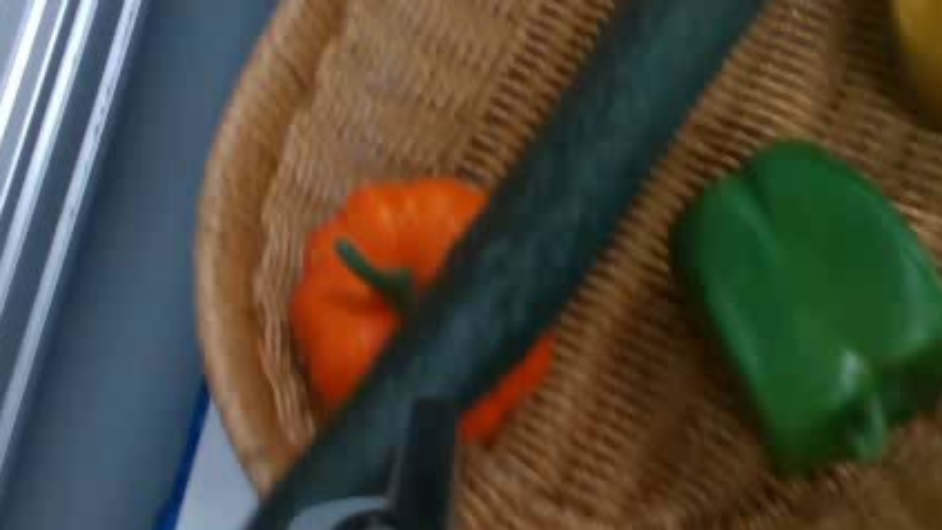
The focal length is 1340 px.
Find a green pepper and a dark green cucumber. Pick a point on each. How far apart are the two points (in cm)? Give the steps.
Green pepper: at (845, 335), depth ≈ 34.5 cm
Dark green cucumber: at (508, 279), depth ≈ 36.2 cm
Gap in the image plane ≈ 8.7 cm
Depth gap = 36.2 - 34.5 = 1.7 cm
Total distance = √(gap in the image plane² + depth gap²) = √(8.7² + 1.7²) = 8.9 cm
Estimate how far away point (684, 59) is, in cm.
39.4
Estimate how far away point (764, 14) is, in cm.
45.3
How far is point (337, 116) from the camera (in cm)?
44.1
